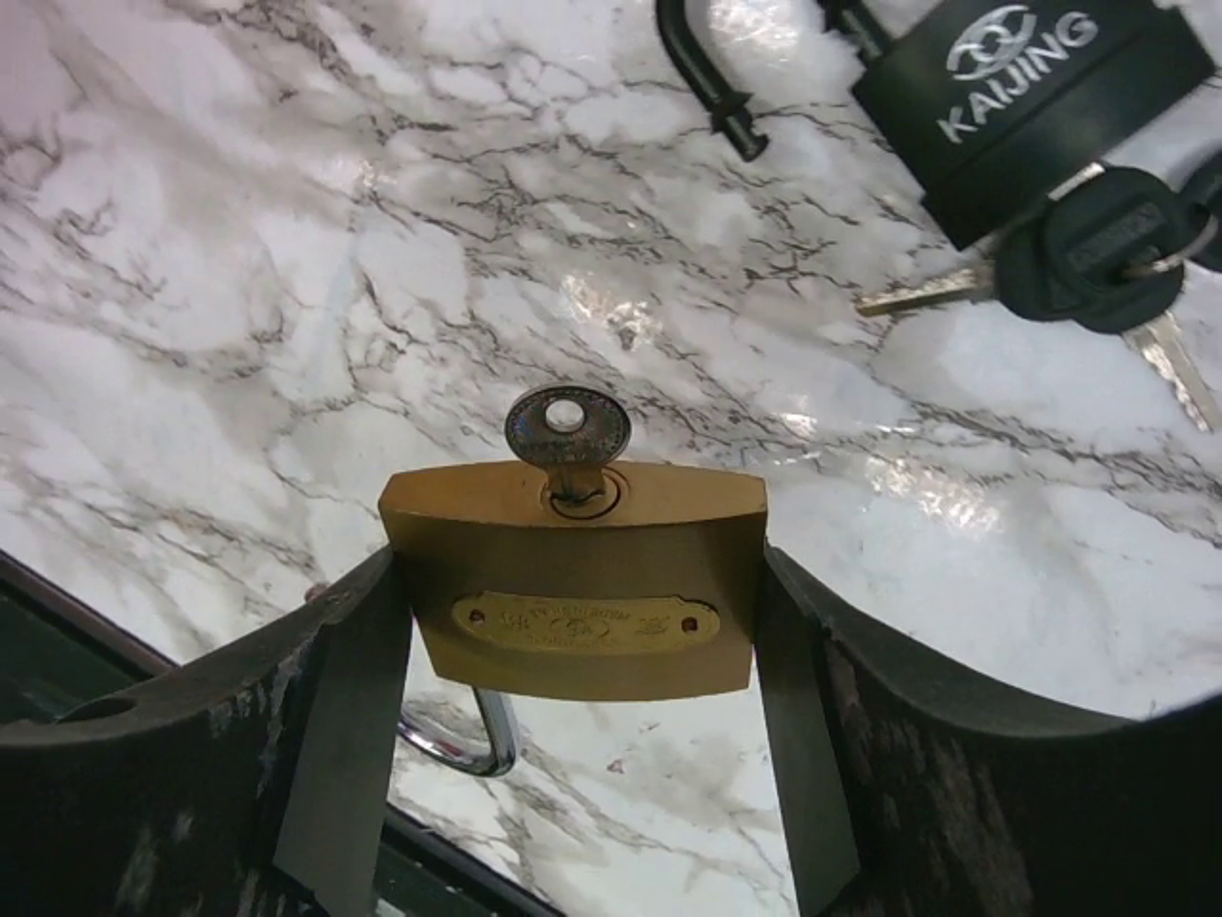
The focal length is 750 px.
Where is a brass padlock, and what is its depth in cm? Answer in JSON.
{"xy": [579, 574], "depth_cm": 12.8}
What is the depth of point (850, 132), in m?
0.192
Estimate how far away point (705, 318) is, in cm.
22.3
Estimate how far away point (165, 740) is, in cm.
6.2
